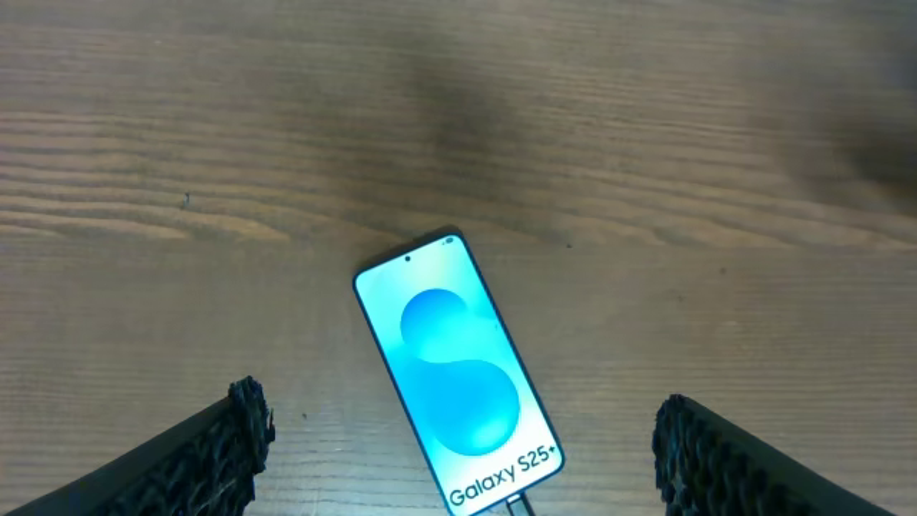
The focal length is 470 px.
**Is the phone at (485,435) beyond where the jaws end up after a 6.5 centimeters advance along their pointing direction?**
Yes.

**Relative to the claw's center line in the wrist camera, how far up or down is the phone?**
Down by 14.1 centimeters.

**Relative to the hand, does the phone fall on the left or right?**
Right.

